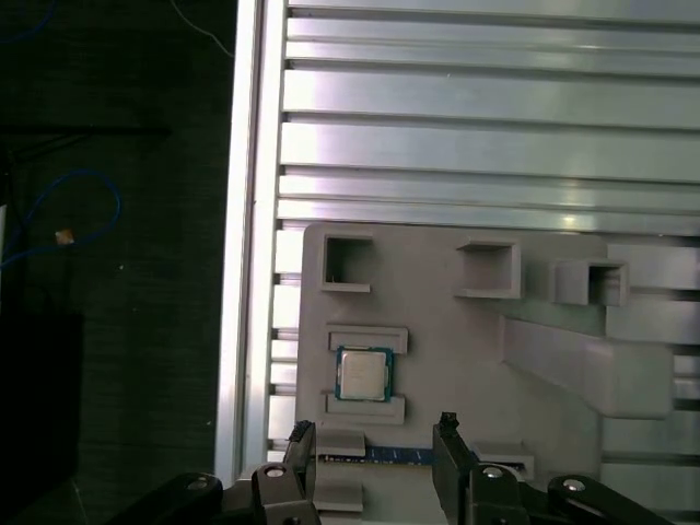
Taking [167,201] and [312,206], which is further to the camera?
[167,201]

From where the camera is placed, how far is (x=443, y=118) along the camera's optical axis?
32.0cm

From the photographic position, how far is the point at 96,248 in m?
1.178

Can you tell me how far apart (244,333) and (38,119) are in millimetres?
1264

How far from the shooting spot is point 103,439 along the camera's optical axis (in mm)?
1154

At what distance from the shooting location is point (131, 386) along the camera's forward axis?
1.158 meters

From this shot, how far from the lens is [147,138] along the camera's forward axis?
1.187 m

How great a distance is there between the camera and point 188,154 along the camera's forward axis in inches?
46.57

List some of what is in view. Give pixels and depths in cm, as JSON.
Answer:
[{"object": "grey moulded tray", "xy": [439, 329], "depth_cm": 30.7}, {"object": "cpu", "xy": [364, 373], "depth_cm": 29.4}]

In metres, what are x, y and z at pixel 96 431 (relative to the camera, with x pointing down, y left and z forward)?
(0.439, 0.678, 1.154)

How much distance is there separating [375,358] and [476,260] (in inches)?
3.91

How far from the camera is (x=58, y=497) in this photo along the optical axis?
45.52 inches

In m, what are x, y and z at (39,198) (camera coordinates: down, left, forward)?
(-0.193, 0.852, 1.184)

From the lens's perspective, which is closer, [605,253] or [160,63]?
[605,253]

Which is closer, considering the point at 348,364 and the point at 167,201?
the point at 348,364

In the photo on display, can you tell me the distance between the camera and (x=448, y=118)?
320 mm

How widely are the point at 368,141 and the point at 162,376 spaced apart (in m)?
1.056

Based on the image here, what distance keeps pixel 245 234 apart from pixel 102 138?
1.114 meters
